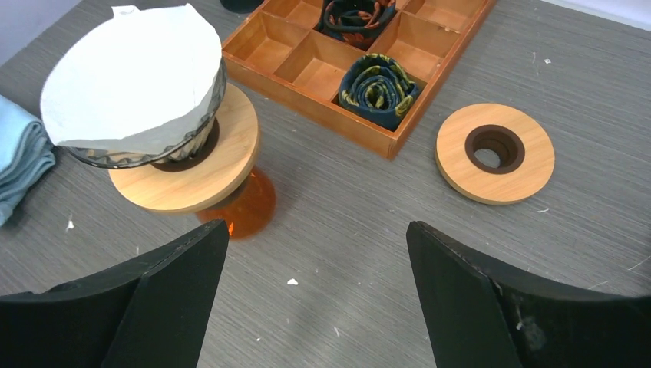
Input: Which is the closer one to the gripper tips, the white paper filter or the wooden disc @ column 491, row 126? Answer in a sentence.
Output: The white paper filter sits closer.
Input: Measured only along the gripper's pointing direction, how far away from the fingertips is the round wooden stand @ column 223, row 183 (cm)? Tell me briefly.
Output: Roughly 7.2cm ahead of the tips.
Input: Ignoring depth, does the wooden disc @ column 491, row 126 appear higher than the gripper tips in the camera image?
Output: Yes.
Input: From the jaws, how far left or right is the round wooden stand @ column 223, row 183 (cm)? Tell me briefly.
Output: About 6.7cm left.
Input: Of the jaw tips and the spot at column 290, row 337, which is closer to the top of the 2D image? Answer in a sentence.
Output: The jaw tips are closer to the top edge than the spot at column 290, row 337.
